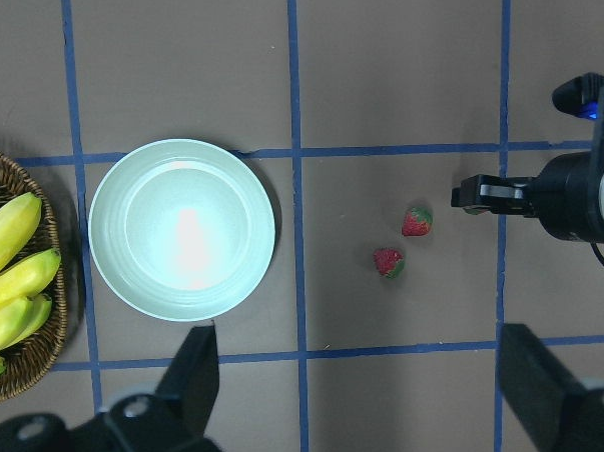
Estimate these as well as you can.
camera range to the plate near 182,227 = 20.4 inches.
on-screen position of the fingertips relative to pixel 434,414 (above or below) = Above.
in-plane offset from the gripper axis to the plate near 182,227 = 6.9 inches to the left and 1.7 inches down.
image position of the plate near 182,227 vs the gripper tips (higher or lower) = Higher.
